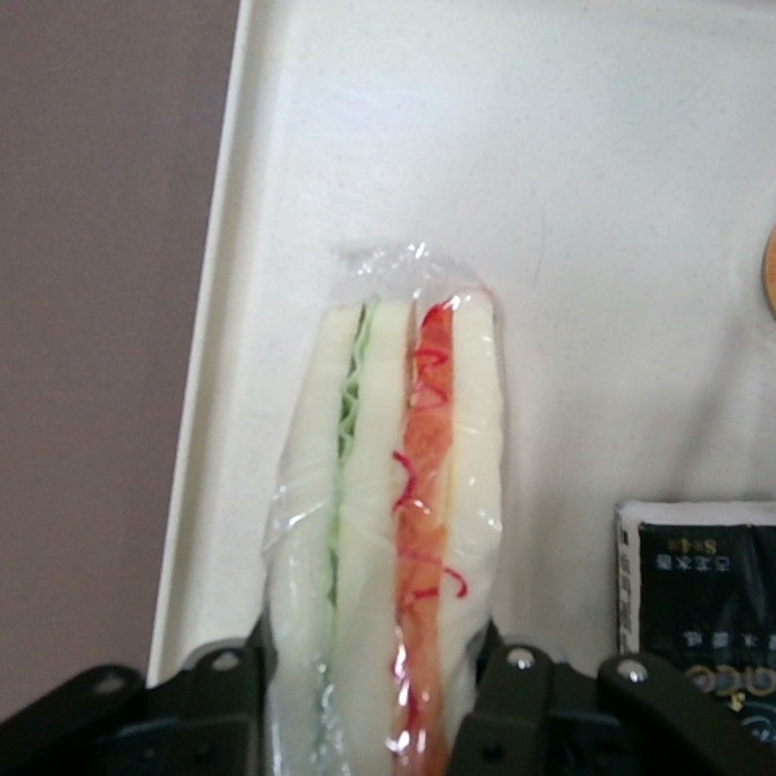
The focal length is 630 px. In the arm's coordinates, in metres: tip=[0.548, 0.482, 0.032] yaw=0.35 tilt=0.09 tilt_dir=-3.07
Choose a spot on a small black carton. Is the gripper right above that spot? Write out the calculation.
Small black carton: at (731, 607)
Spot straight below the gripper: (383, 602)
Gap right in the image ~ 0.087 m
Gap up in the image ~ -0.003 m
Image right, in the arm's axes = (cos(yaw), sin(yaw)) = (cos(0.35), sin(0.35)) = (0.939, 0.343)
Image up, in the arm's axes = (-sin(yaw), cos(yaw)) = (-0.343, 0.939)
Move = gap right * image right + gap up * image up = 0.087 * (0.939, 0.343) + (-0.003) * (-0.343, 0.939) = (0.083, 0.027) m
Goal = tip + move = (0.548, 0.482) + (0.083, 0.027) = (0.631, 0.509) m
Length of the move = sqrt(0.083**2 + 0.027**2) = 0.087 m
Lined up (within 0.02 m)? 0.087 >= 0.02, so no
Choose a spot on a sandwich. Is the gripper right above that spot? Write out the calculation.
Sandwich: at (385, 535)
Spot straight below the gripper: (383, 602)
Gap right in the image ~ 0.005 m
Gap up in the image ~ 0.026 m
Image right, in the arm's axes = (cos(yaw), sin(yaw)) = (cos(0.35), sin(0.35)) = (0.939, 0.343)
Image up, in the arm's axes = (-sin(yaw), cos(yaw)) = (-0.343, 0.939)
Move = gap right * image right + gap up * image up = 0.005 * (0.939, 0.343) + 0.026 * (-0.343, 0.939) = (-0.004, 0.026) m
Goal = tip + move = (0.548, 0.482) + (-0.004, 0.026) = (0.544, 0.508) m
Length of the move = sqrt((-0.004)**2 + 0.026**2) = 0.026 m
Lined up (within 0.02 m)? 0.026 >= 0.02, so no
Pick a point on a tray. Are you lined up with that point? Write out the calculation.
Tray: at (626, 243)
Spot straight below the gripper: (383, 602)
Gap right in the image ~ 0.067 m
Gap up in the image ~ 0.090 m
Image right, in the arm's axes = (cos(yaw), sin(yaw)) = (cos(0.35), sin(0.35)) = (0.939, 0.343)
Image up, in the arm's axes = (-sin(yaw), cos(yaw)) = (-0.343, 0.939)
Move = gap right * image right + gap up * image up = 0.067 * (0.939, 0.343) + 0.090 * (-0.343, 0.939) = (0.032, 0.107) m
Goal = tip + move = (0.548, 0.482) + (0.032, 0.107) = (0.580, 0.589) m
Length of the move = sqrt(0.032**2 + 0.107**2) = 0.112 m
Lined up (within 0.02 m)? 0.112 >= 0.02, so no
